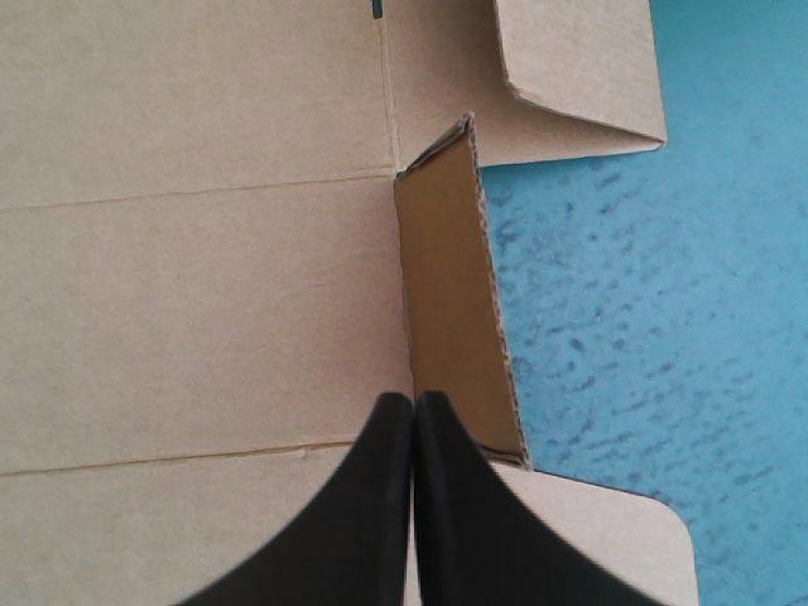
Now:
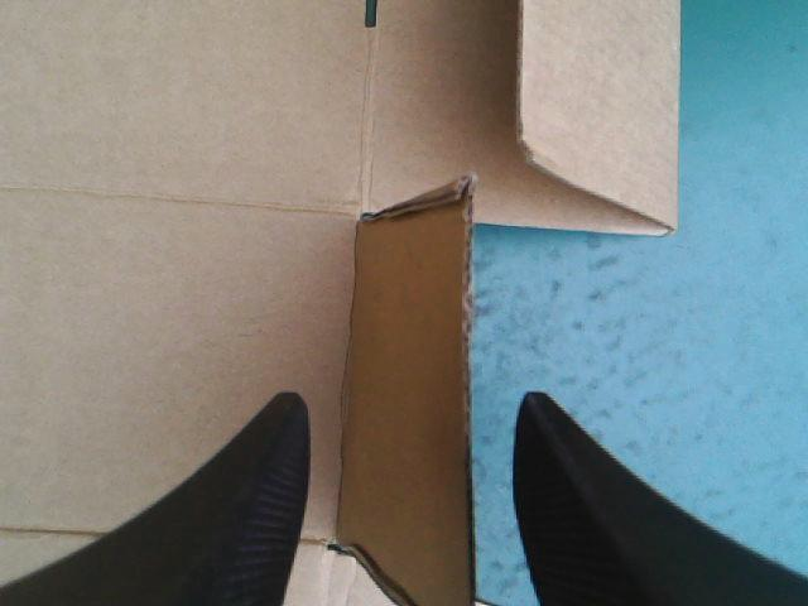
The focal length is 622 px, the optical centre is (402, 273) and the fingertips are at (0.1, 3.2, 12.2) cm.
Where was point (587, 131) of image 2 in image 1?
[566, 68]
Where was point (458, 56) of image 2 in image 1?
[455, 27]
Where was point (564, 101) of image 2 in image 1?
[541, 46]
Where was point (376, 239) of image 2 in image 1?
[410, 188]
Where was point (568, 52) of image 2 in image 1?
[538, 7]
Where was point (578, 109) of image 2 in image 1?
[555, 51]
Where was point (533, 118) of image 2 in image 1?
[516, 63]
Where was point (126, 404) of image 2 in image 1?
[237, 352]
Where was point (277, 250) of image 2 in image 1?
[332, 214]
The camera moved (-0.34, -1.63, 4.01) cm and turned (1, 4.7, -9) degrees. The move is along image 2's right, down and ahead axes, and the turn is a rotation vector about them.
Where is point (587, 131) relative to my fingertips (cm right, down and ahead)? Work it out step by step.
In image 1: (566, 68)
Lens distortion: small
With the camera's turn undone = (566, 68) rotated by (-1, -4.7, 9) degrees = (540, 107)
Disparity in x = 540 - 587 = -47 px
Pixels from centre = 540 - 402 = 138 px
Depth = (focal length × move right - pixels from centre × move ahead) / disparity = (622 × (-0.34) - 138 × 4.01) / (-47) = (-211.48 - 553.38) / (-47) = -764.86 / (-47) = 16.3 cm
Right of the camera = (x - centre x) × depth / focal length = (587 - 402) × 16.3 / 622 = 4.8 cm
Down from the camera = (y - centre y) × depth / focal length = (131 - 273) × 16.3 / 622 = -3.7 cm
From the fingertips = (right, down, depth) - fingertips = (4.8, -3.7, 16.3) - (0.1, 3.2, 12.2) = (4.7, -6.9, 4.1) cm
Between the fingers? no
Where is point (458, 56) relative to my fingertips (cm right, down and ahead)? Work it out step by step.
In image 1: (455, 27)
Lens distortion: small
With the camera's turn undone = (455, 27) rotated by (-1, -4.7, 9) degrees = (440, 48)
Disparity in x = 440 - 458 = -18 px
Pixels from centre = 440 - 402 = 38 px
Depth = (focal length × move right - pixels from centre × move ahead) / disparity = (622 × (-0.34) - 38 × 4.01) / (-18) = (-211.48 - 152.38) / (-18) = -363.86 / (-18) = 20.2 cm
Right of the camera = (x - centre x) × depth / focal length = (458 - 402) × 20.2 / 622 = 1.8 cm
Down from the camera = (y - centre y) × depth / focal length = (56 - 273) × 20.2 / 622 = -7.0 cm
From the fingertips = (right, down, depth) - fingertips = (1.8, -7.0, 20.2) - (0.1, 3.2, 12.2) = (1.7, -10.2, 8.0) cm
Between the fingers? no
